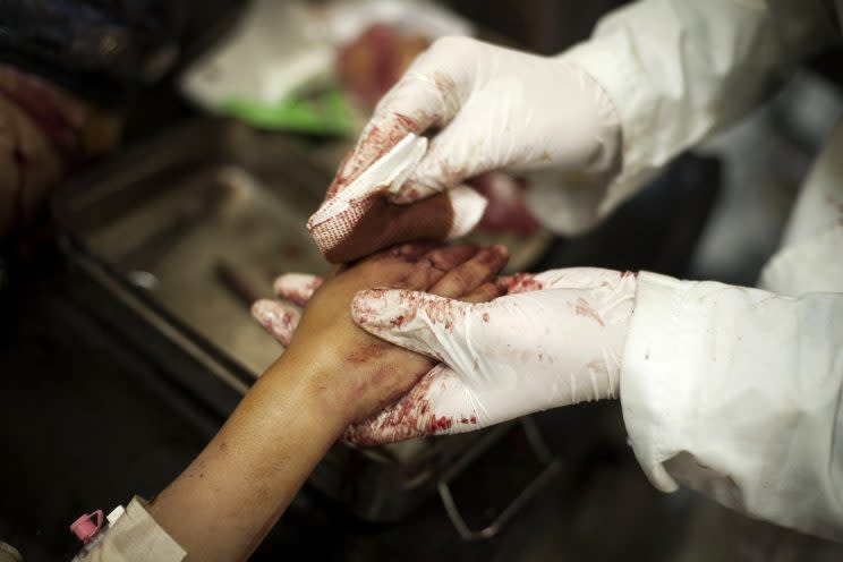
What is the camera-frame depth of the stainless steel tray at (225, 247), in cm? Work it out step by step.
Edges: (196, 119), (381, 523)
Actual size across the line of sight ≈ 28.5 cm
Apparent size = √((381 − 196)² + (523 − 119)²) = 444 px
Focal length ≈ 1520 px
Distance from the camera = focal length × actual size ÷ apparent size = 1520 × 28.5 ÷ 444 = 97.6 cm
